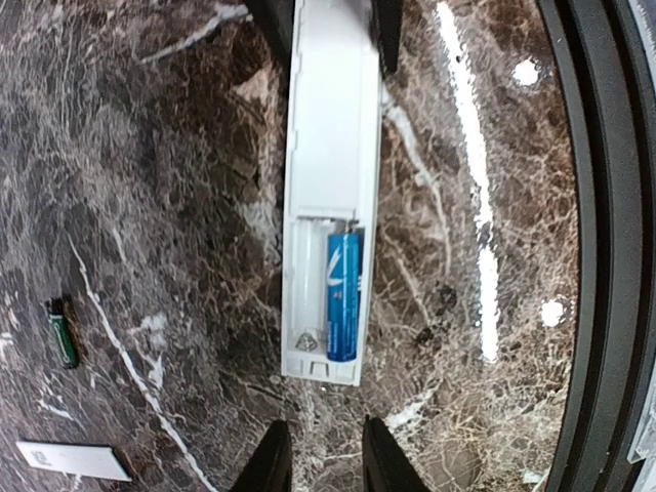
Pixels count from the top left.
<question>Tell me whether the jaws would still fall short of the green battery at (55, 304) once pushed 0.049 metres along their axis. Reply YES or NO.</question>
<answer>YES.</answer>
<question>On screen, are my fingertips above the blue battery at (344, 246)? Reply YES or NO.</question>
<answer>NO.</answer>
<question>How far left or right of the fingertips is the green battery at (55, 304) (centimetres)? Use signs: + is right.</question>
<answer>-15.3</answer>
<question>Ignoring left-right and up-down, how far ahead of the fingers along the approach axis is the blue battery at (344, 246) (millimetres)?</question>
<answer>38</answer>
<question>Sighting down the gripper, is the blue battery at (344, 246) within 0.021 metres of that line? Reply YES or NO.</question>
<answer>NO.</answer>
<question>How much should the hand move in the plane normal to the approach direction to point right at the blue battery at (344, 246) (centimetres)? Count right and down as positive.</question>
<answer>[0.5, -4.3]</answer>
